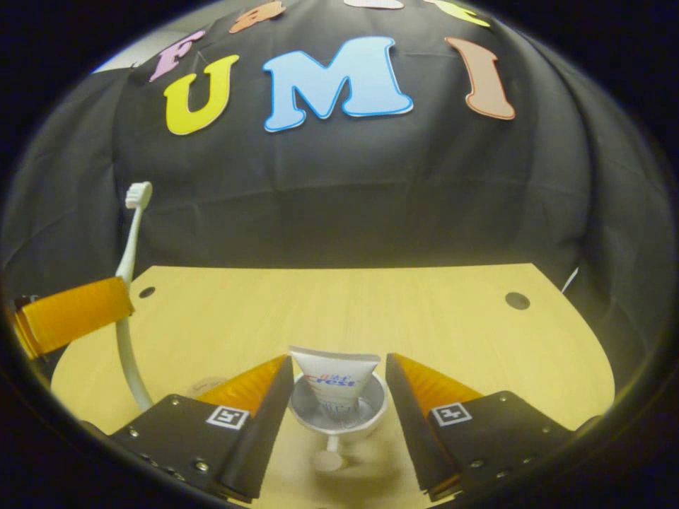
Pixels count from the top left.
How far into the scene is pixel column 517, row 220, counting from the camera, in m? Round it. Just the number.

0.46

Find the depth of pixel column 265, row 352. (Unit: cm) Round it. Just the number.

29

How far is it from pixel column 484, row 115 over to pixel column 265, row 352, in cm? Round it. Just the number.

69

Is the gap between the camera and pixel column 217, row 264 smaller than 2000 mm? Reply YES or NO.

YES

